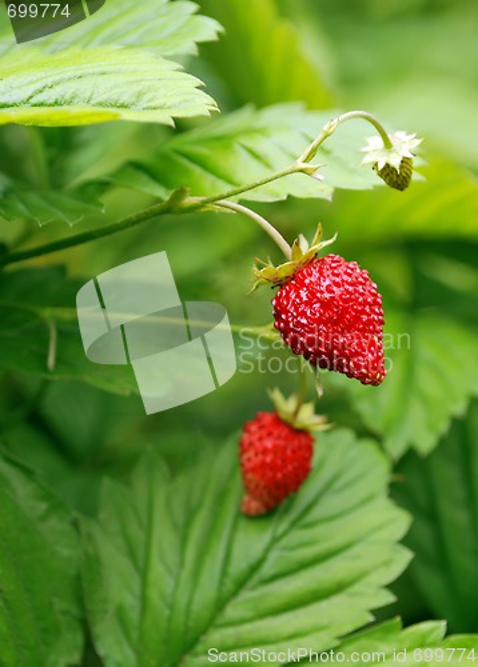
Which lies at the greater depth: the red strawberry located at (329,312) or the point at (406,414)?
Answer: point at (406,414)
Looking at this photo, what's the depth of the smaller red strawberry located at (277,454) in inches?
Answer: 7.6
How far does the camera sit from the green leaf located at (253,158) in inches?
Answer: 7.5
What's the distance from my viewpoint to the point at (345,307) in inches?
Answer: 6.7
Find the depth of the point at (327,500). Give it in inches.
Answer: 8.0
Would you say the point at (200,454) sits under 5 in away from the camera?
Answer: no
